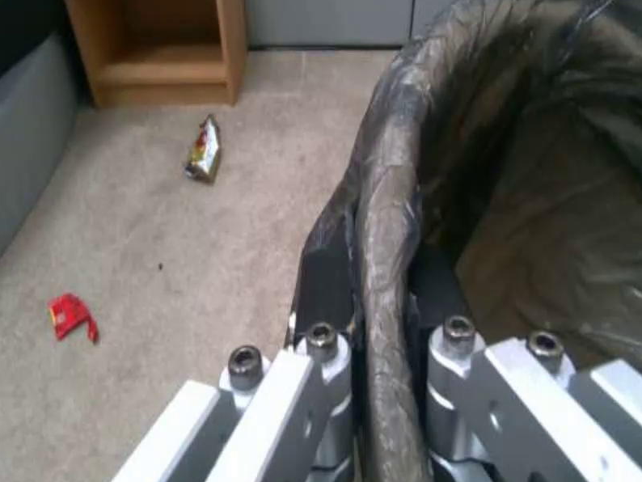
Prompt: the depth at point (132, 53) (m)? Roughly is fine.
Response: 1.24 meters.

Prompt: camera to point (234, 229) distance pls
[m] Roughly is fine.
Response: 0.85 meters.

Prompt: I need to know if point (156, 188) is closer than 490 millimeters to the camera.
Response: No.

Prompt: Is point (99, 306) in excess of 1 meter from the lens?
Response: No.

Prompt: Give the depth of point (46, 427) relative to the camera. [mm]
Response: 590 millimeters.

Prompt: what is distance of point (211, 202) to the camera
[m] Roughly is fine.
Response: 0.91 meters.

